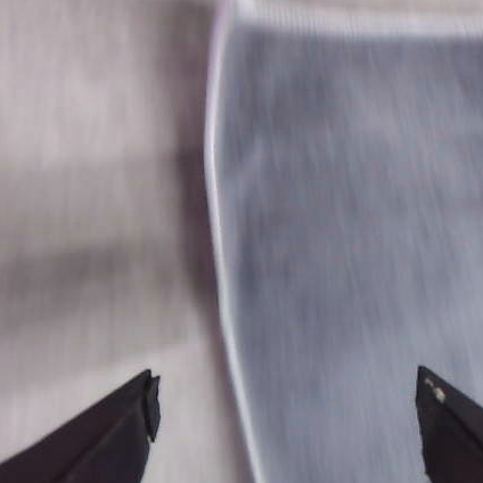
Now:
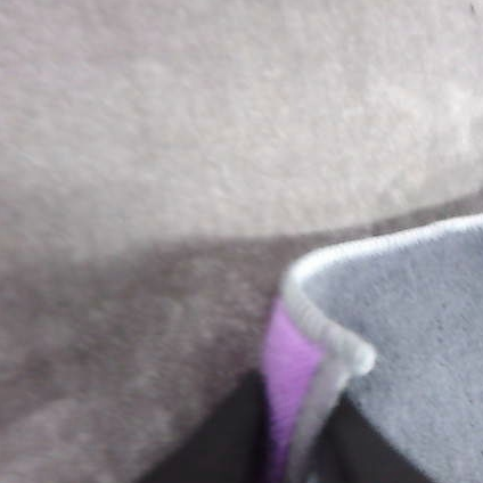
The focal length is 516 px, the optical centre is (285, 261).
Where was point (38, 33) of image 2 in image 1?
out of view
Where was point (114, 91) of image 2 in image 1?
out of view
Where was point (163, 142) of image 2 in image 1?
out of view
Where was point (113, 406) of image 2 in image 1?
[155, 77]
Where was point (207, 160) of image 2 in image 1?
out of view
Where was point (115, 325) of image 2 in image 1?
[157, 33]
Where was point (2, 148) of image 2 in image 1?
out of view
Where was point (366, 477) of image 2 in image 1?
on the gripper
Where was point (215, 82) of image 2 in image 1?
out of view
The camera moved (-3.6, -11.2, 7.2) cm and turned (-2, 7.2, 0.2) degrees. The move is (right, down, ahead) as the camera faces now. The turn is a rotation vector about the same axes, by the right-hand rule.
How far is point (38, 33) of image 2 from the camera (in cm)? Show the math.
Match in image 1: out of view, so can't triangulate
Depth ~ 11.7 cm
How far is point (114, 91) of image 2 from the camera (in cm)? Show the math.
Match in image 1: out of view, so can't triangulate
Depth ~ 12.6 cm
